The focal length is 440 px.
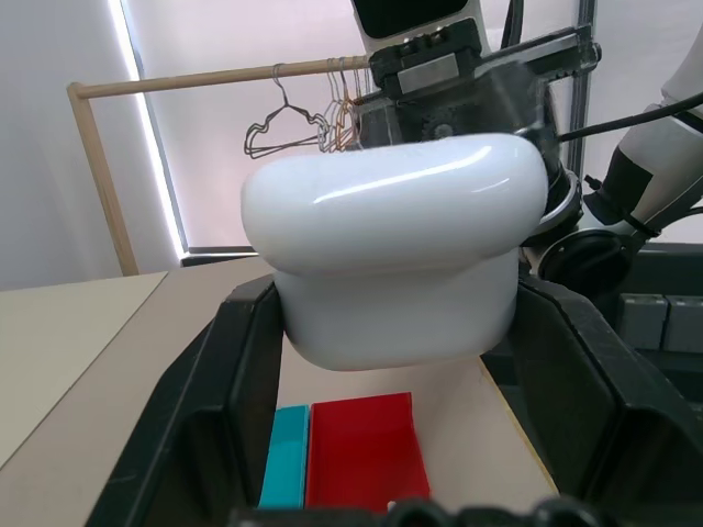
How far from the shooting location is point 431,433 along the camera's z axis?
294 millimetres

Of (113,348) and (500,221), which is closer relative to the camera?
(500,221)

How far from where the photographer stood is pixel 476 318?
0.086 meters

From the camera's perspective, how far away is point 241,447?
0.065 m

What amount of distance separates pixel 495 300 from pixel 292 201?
44mm

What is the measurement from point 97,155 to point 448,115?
1.049 m

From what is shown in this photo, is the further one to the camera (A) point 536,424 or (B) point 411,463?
(B) point 411,463

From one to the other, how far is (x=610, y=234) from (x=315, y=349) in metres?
0.288

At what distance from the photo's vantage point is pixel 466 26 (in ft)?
0.443

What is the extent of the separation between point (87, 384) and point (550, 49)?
458mm

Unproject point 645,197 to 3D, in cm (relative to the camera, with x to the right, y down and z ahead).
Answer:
(20.6, -4.8, 30.0)

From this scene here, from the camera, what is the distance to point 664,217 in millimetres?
300

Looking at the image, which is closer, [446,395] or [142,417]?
[142,417]

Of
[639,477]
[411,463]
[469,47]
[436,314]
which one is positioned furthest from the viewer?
[411,463]

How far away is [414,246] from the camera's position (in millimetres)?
74

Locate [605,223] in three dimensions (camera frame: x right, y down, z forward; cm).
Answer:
(18.5, -3.1, 31.2)

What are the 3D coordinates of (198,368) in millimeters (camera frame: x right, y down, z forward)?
(-24, 16, 67)

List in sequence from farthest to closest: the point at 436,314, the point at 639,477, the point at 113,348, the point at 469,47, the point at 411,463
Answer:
the point at 113,348, the point at 411,463, the point at 469,47, the point at 436,314, the point at 639,477

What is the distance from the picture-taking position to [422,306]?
0.087 metres

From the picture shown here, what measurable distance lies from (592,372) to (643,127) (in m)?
0.304

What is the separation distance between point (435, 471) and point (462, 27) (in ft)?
0.789

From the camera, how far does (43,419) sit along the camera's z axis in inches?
14.50

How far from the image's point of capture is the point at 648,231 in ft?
1.011
